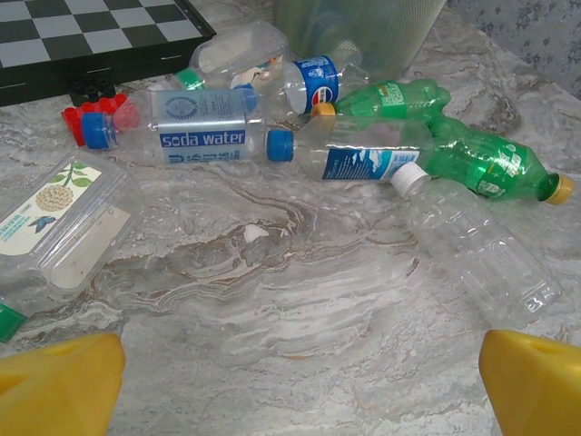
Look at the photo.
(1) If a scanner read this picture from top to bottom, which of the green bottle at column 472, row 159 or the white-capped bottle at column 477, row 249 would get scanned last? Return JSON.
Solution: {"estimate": "the white-capped bottle"}
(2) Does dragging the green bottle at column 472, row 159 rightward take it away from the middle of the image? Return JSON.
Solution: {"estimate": "yes"}
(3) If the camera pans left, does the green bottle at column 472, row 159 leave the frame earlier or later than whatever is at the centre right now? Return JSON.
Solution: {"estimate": "earlier"}
